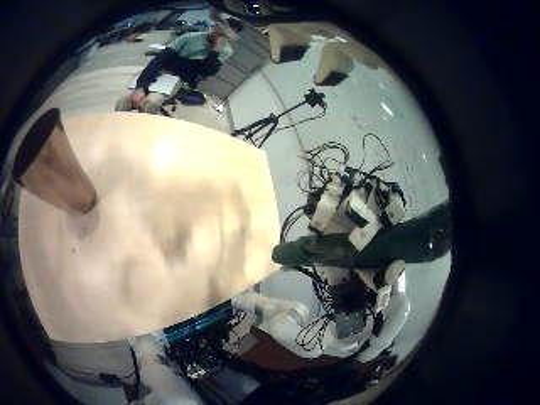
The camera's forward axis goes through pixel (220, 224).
Q1. How far from the camera would you say pixel (211, 267) is?
A1. 44.7 centimetres

Q2. Pixel (189, 157) — depth?
A2. 43.3 centimetres

Q3. From this vantage point, how far off is pixel (154, 147)?
A3. 35.2 centimetres

Q4. Please tell me the depth of pixel (306, 291) as seen from the camera.
A4. 102.9 centimetres

Q5. How much distance separates the camera from pixel (226, 289)?
A5. 47.8 centimetres

